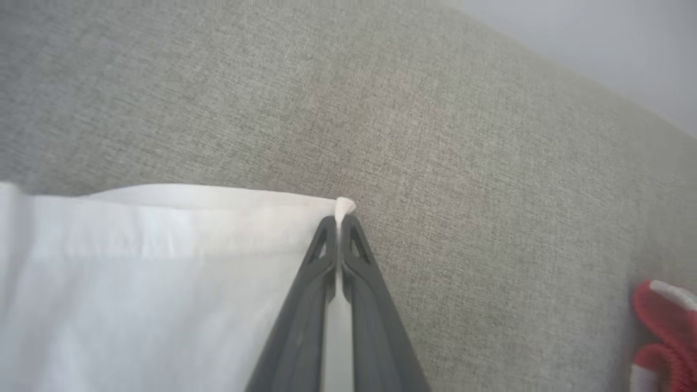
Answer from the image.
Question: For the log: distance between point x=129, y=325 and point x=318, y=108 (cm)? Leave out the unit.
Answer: 10.0

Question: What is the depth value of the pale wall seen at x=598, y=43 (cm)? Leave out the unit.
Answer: 25.1

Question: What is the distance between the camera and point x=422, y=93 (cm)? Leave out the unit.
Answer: 12.3

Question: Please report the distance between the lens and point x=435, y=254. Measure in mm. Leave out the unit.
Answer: 107

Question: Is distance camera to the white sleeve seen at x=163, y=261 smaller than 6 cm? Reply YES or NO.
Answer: NO

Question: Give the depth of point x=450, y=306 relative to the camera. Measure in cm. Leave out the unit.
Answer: 10.4

